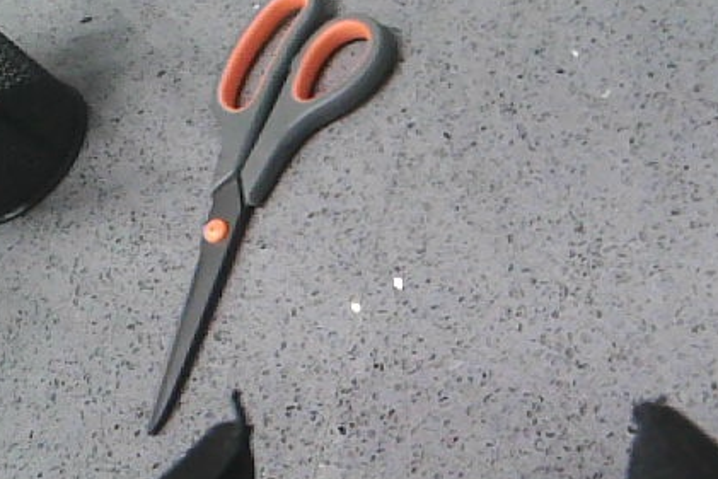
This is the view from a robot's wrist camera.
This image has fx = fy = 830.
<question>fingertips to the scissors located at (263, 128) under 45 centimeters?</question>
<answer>yes</answer>
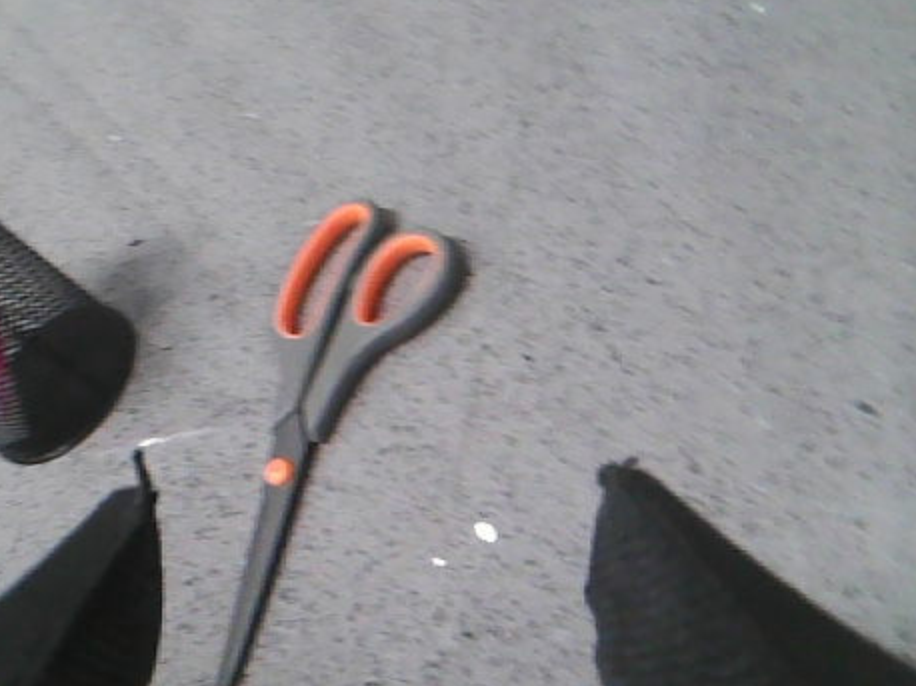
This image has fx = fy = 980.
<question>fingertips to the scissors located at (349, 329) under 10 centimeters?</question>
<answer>no</answer>
